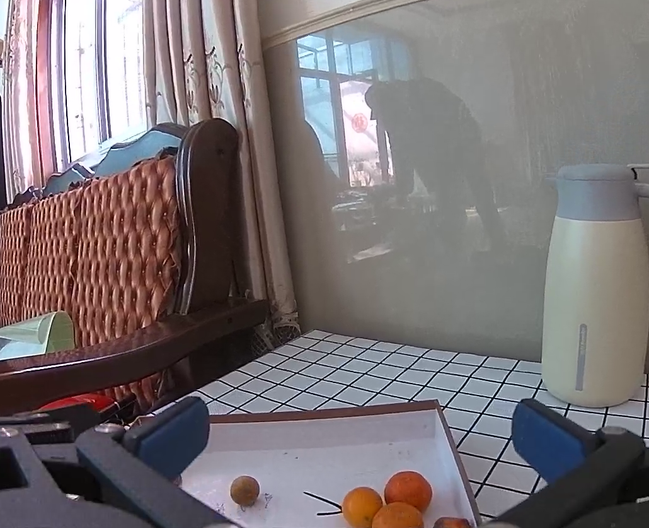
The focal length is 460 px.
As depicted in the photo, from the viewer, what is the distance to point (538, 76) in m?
0.553

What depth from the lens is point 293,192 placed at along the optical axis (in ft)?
2.836

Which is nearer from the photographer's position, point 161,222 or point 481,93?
point 481,93

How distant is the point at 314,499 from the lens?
1.272 feet

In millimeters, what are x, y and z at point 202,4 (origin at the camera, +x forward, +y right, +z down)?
(828, -254, -524)

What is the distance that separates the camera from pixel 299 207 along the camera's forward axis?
2.831 ft

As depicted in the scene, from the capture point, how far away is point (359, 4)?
27.54 inches

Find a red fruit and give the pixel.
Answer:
(452, 526)

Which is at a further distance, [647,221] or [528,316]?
[528,316]

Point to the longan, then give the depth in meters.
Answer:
(244, 490), 0.381 meters

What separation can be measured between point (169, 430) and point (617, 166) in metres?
0.491

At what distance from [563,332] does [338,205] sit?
1.480 feet

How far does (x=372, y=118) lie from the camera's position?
0.731 meters

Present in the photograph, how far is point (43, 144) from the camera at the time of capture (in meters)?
1.800

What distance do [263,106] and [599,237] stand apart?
0.616 m

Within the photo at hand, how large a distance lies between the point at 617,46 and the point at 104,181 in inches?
40.63

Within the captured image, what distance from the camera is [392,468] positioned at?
1.380 feet

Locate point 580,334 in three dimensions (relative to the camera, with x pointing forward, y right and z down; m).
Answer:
(0.451, 0.275, 0.073)

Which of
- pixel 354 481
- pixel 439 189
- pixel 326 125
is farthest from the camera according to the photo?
pixel 326 125
